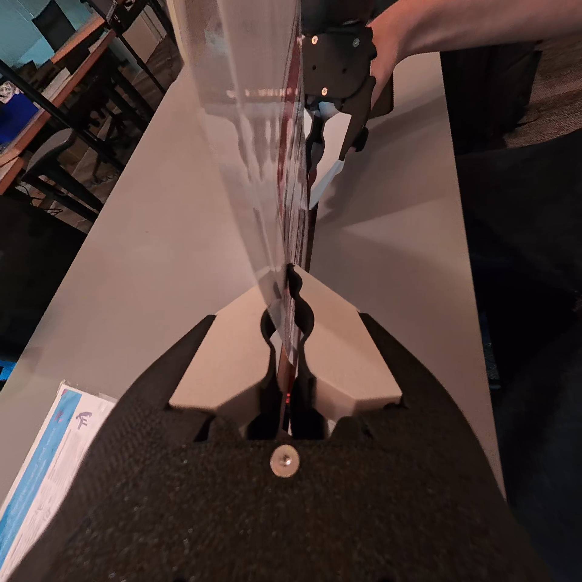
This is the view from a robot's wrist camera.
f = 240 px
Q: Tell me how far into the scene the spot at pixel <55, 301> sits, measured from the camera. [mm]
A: It's about 526 millimeters away.
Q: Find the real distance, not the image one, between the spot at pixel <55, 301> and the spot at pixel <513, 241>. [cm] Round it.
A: I get 84 centimeters.
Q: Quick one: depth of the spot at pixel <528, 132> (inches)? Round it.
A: Depth: 38 inches.
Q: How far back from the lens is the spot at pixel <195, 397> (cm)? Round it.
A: 7 centimeters, roughly.
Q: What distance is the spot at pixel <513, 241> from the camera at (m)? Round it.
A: Depth: 0.33 meters.
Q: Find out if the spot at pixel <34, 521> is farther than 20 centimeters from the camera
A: Yep
